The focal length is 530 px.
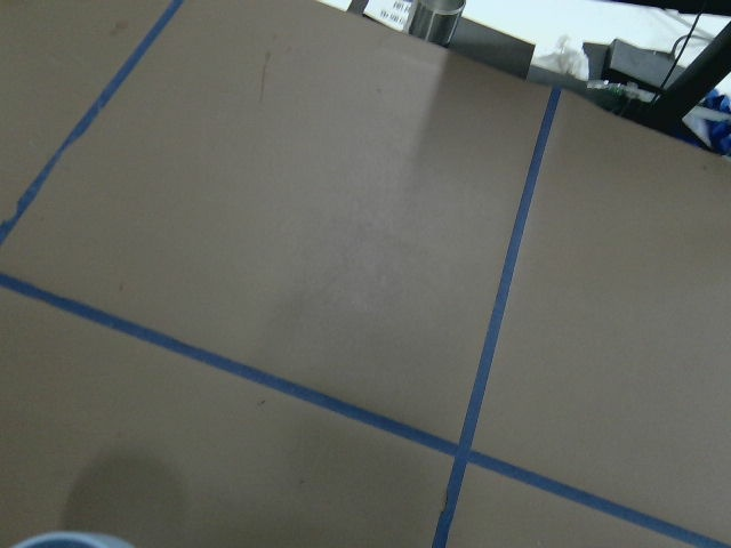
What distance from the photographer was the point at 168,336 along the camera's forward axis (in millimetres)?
407

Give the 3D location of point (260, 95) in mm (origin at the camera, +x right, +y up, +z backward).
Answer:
(-102, 171, -509)

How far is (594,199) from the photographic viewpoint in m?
0.53

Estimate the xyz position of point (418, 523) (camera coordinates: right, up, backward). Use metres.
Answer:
(0.038, -0.183, -0.384)

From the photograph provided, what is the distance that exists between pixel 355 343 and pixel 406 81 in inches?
11.18

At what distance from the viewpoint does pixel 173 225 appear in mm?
443

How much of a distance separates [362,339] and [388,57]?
0.31 meters

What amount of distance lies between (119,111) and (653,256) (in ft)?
1.71

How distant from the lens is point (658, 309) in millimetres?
490

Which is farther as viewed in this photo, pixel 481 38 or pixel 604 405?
pixel 481 38

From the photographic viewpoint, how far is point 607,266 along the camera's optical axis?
0.50 meters

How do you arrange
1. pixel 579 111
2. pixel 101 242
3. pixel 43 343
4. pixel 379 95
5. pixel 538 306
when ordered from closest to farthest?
pixel 43 343
pixel 101 242
pixel 538 306
pixel 379 95
pixel 579 111

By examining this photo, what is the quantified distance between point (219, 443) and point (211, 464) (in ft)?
0.05

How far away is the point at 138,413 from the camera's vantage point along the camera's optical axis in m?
0.38

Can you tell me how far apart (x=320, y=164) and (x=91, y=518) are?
330 mm

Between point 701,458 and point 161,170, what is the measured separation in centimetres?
52.1

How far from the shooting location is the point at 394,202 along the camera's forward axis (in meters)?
0.49

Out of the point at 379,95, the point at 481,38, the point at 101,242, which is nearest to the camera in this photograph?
the point at 101,242

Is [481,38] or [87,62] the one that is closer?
[87,62]

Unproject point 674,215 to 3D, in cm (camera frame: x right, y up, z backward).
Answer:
(31.3, 5.8, -53.7)

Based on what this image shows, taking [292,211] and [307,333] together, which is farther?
[292,211]

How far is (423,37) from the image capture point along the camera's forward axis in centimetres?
59.3

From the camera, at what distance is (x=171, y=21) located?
1.726ft
